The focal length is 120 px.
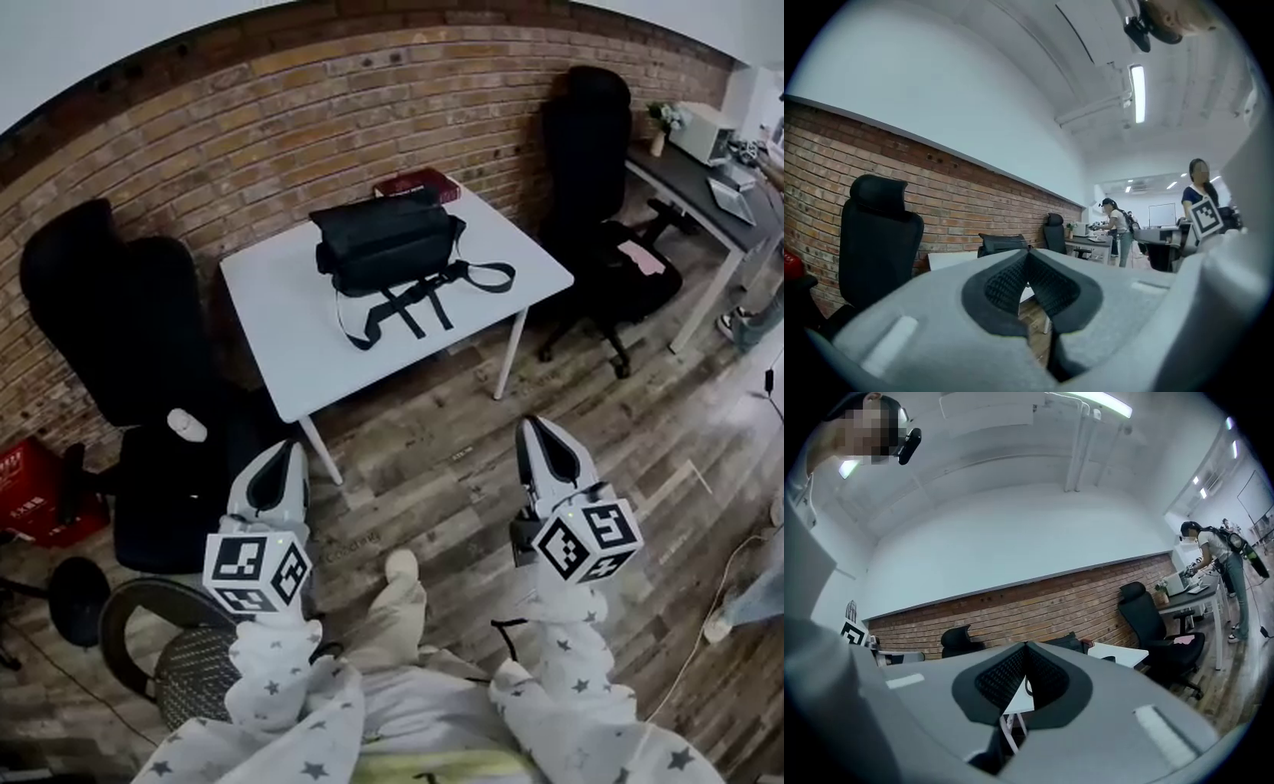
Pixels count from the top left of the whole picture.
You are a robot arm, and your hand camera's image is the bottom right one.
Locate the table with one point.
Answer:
(1125, 656)

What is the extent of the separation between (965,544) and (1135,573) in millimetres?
2047

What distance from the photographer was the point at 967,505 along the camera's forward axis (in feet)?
4.471

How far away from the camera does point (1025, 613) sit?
1017 millimetres

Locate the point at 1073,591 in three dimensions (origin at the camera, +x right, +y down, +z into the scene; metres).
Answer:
(0.446, 0.043, 1.083)

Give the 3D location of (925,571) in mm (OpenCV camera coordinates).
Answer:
(-1093, -150, 1005)

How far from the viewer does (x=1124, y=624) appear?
3.130 ft

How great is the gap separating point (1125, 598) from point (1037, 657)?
4.147 feet

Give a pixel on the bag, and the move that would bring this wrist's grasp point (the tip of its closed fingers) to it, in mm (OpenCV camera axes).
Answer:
(1067, 641), offset (238, 263, 500)

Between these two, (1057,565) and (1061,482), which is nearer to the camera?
(1057,565)

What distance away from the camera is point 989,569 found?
1010 millimetres

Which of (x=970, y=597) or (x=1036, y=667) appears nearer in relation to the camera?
(x=1036, y=667)

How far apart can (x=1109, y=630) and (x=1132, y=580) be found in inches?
28.33

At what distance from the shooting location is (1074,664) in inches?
2.55

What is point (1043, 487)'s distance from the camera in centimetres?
152.3

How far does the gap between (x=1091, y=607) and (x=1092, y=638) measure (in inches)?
11.68

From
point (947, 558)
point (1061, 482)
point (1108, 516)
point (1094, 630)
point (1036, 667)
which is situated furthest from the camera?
point (1061, 482)

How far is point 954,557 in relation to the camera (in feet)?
3.480

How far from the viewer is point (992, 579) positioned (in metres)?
0.976
